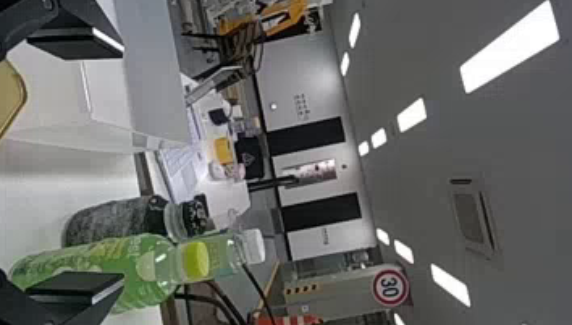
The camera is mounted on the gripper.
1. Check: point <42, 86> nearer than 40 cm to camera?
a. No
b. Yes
b
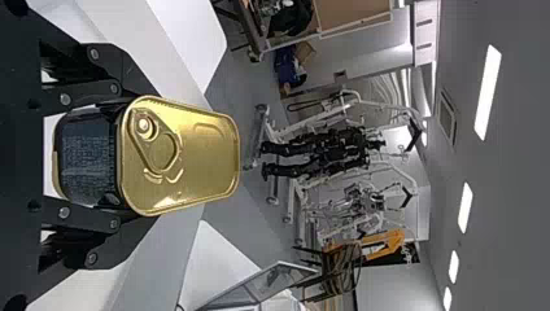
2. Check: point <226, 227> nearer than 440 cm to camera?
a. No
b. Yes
b
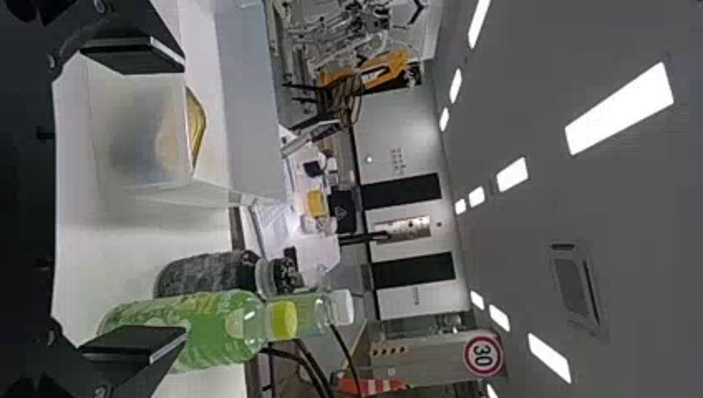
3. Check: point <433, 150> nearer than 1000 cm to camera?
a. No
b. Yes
b
